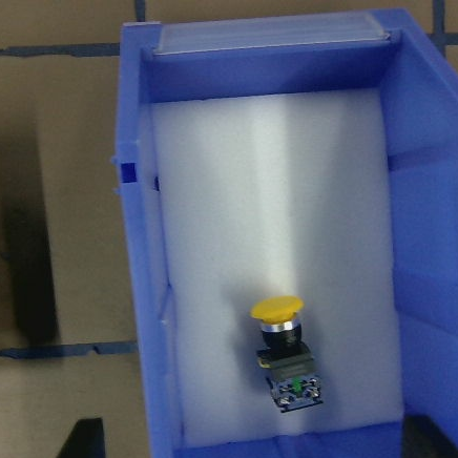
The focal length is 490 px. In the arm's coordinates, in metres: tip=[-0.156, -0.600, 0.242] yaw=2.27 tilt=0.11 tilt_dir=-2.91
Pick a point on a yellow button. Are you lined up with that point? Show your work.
Yellow button: at (273, 310)
Where the gripper would land: (217, 325)
Error right in the picture ~ 0.041 m
Error up in the picture ~ 0.013 m
Picture right, in the arm's axes = (cos(yaw), sin(yaw)) = (cos(2.27), sin(2.27)) = (-0.644, 0.765)
Picture up, in the arm's axes = (-sin(yaw), cos(yaw)) = (-0.765, -0.644)
Move = error right * picture right + error up * picture up = 0.041 * (-0.644, 0.765) + 0.013 * (-0.765, -0.644) = (-0.036, 0.023) m
Target = tip + move = (-0.156, -0.600) + (-0.036, 0.023) = (-0.192, -0.577) m
Length of the move = sqrt((-0.036)**2 + 0.023**2) = 0.043 m
Lined up (within 0.02 m)? 0.043 >= 0.02, so no
